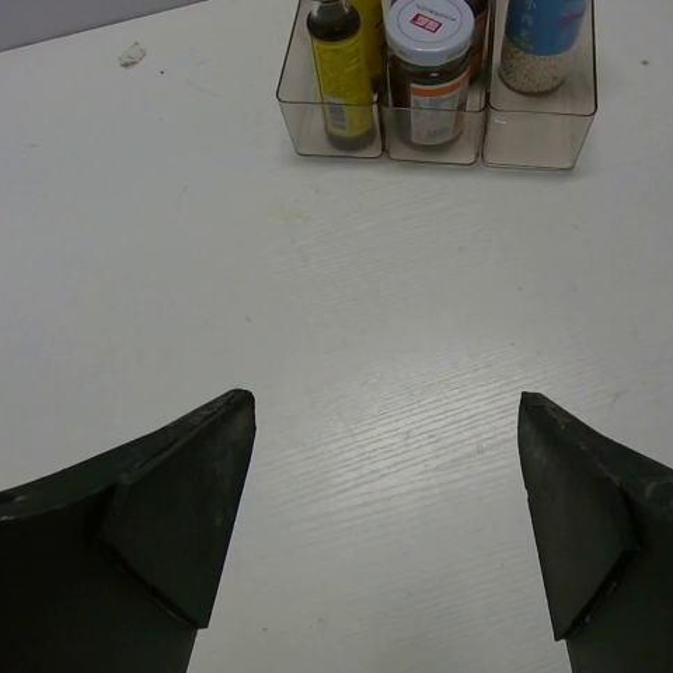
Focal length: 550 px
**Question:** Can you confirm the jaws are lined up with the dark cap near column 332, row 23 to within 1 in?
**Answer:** nope

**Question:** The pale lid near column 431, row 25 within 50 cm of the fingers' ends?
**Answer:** yep

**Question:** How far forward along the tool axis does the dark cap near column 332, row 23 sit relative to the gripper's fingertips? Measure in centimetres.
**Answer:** 31

